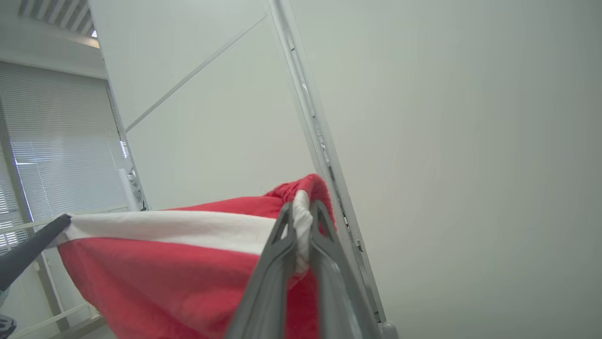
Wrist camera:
what is the distance from camera to pixel x=255, y=156 minus the distance to pixel x=550, y=153
I need it in cm.
Answer:
36.6
From where this photo was taken, how far away is pixel x=521, y=269 in cm?
Answer:
48.7
Estimate the distance from the camera to pixel x=302, y=143. I need it in cm.
Answer:
71.4
what is the distance from camera to pixel x=205, y=165 minus the distance to pixel x=557, y=142
I need it in cm.
Answer:
50.0
So how far away from us is pixel x=195, y=167 in this picture in cm?
Answer:
96.6
Compute the norm of the vector from pixel x=205, y=165 to pixel x=550, y=153. I need it in cm.
Answer:
100.8
